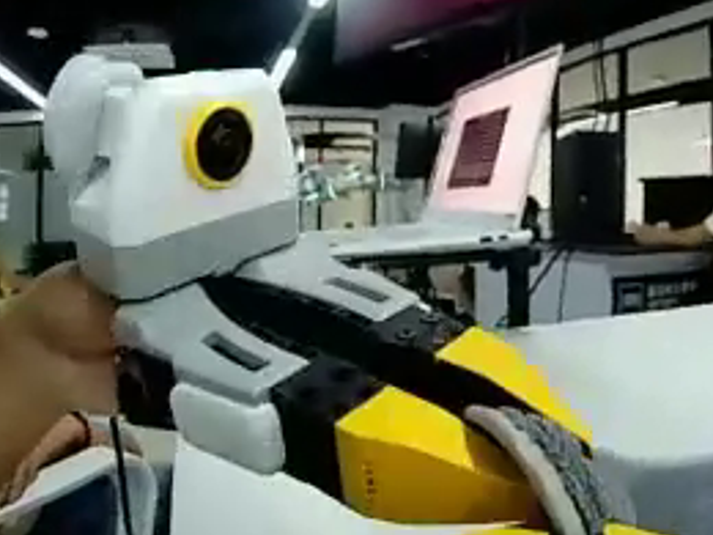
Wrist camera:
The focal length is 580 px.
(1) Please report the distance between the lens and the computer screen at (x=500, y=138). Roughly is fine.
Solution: Somewhere near 31in.
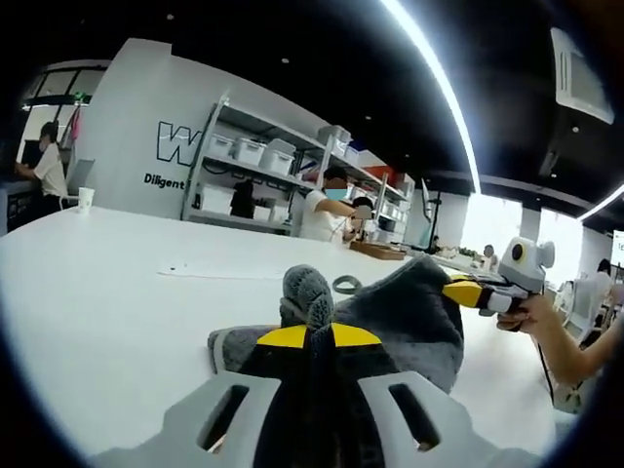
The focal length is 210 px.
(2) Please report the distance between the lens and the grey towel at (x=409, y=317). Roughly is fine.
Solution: Somewhere near 8in.
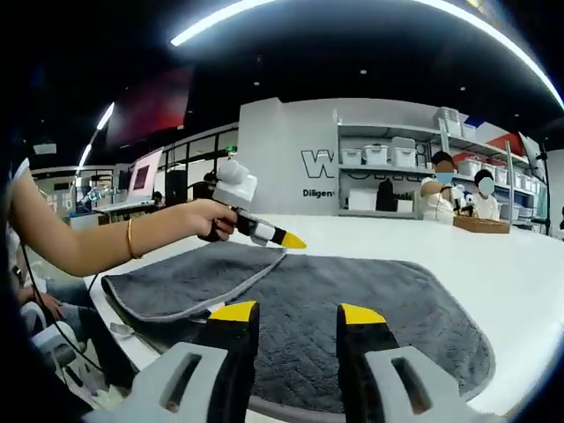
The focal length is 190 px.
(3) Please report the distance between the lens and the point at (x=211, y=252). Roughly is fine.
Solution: Somewhere near 16in.
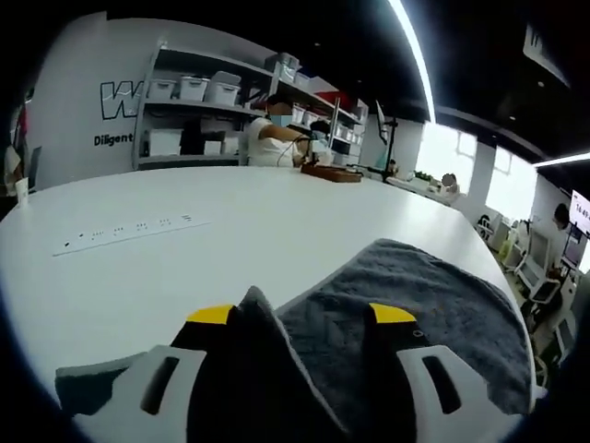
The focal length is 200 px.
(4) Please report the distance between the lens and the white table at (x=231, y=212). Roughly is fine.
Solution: Somewhere near 14in.
